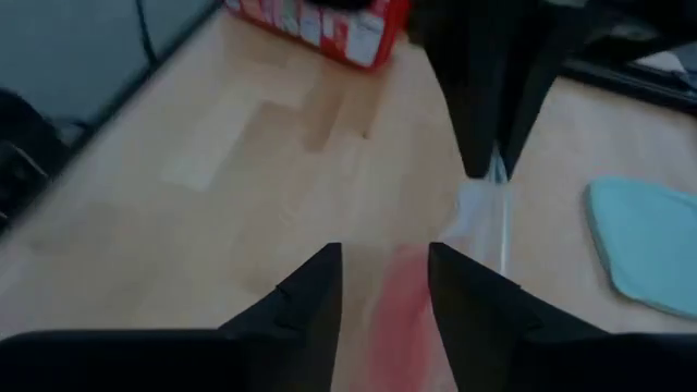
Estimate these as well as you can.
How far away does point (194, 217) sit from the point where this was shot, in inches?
11.8
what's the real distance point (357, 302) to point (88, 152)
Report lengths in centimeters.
27.4
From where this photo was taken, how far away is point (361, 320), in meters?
0.274
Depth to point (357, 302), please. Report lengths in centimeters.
28.2
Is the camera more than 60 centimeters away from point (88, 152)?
no
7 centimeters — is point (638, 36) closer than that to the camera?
no
